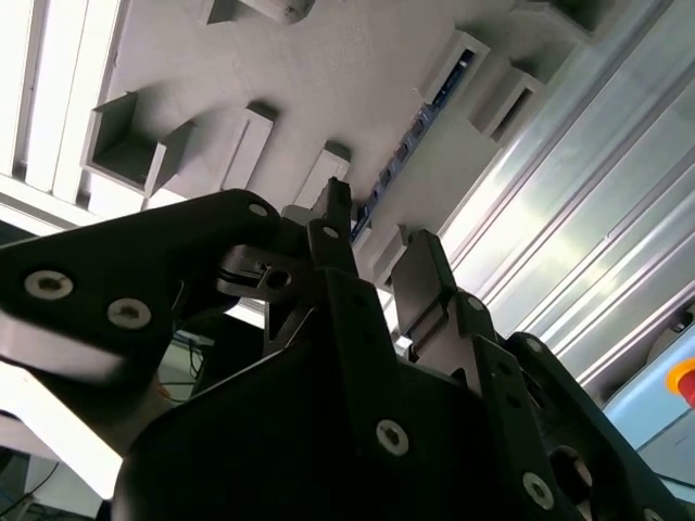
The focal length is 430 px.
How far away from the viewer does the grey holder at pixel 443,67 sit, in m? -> approx. 0.207 metres
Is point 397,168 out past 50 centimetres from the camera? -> no
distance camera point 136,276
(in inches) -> approx. 2.9 inches
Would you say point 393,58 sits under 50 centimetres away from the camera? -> yes
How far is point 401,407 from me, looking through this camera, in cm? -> approx. 7.0 centimetres
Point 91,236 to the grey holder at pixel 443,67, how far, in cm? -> approx. 18.3 centimetres
